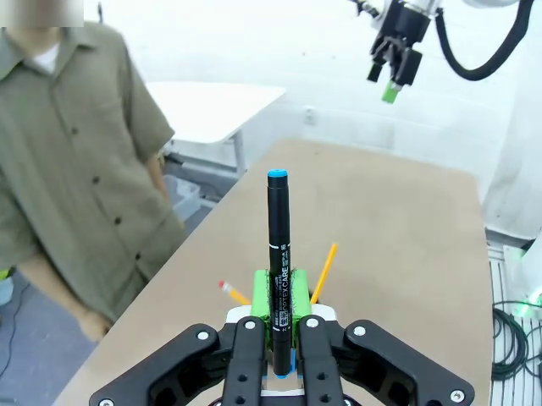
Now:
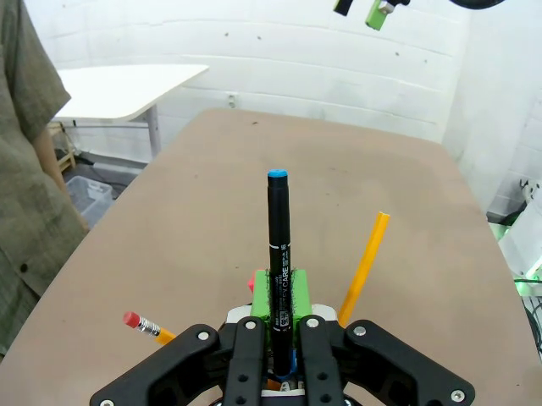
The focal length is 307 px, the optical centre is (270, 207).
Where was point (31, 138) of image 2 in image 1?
[144, 160]
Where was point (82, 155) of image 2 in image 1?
[171, 155]
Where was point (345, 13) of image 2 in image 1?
[375, 81]
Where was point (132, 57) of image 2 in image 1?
[217, 72]
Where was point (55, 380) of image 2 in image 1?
[163, 325]
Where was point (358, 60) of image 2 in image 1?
[423, 80]
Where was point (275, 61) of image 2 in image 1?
[348, 79]
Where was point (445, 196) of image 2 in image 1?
[458, 224]
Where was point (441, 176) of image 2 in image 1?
[462, 206]
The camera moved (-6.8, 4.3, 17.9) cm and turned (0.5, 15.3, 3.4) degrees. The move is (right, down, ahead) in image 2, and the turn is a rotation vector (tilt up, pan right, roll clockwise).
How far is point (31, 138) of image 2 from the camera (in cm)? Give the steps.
Match in image 1: (144, 160)
Lens distortion: too large to triangulate
Depth ≈ 42.0 cm
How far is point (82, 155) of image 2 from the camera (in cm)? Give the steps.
Match in image 1: (171, 155)
Lens distortion: too large to triangulate
Depth ≈ 199.8 cm
